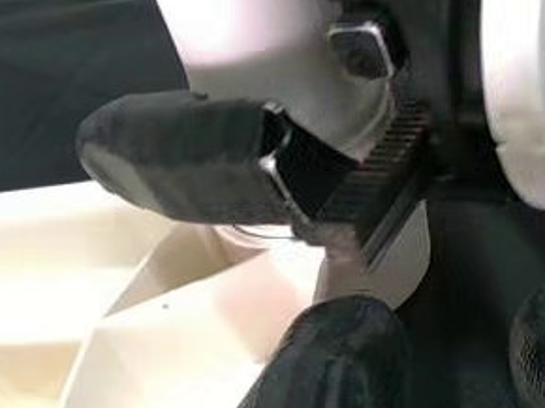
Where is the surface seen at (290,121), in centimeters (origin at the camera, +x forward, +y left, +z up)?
(12.5, -0.3, 1.3)

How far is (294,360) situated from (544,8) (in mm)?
61

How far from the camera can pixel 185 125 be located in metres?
0.133

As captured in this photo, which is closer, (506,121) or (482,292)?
(506,121)

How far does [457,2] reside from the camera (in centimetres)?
11.6

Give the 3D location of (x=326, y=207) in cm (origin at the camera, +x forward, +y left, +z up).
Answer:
(12.4, -0.9, -0.1)

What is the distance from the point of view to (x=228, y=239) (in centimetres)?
18.3

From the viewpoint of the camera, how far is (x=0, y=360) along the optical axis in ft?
0.661

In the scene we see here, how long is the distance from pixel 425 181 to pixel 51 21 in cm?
33.9

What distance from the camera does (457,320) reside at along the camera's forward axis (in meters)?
0.205

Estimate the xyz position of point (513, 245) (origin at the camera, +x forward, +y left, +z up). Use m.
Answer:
(0.217, -0.070, -0.012)

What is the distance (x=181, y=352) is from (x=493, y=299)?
8.8 cm

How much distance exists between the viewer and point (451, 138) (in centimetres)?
12.5

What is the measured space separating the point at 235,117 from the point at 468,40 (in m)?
0.039

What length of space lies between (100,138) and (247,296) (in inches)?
1.71

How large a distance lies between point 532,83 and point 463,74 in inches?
0.63

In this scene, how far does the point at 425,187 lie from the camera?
131mm

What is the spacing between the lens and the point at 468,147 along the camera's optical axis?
125 millimetres

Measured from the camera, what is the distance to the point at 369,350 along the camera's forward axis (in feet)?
0.274
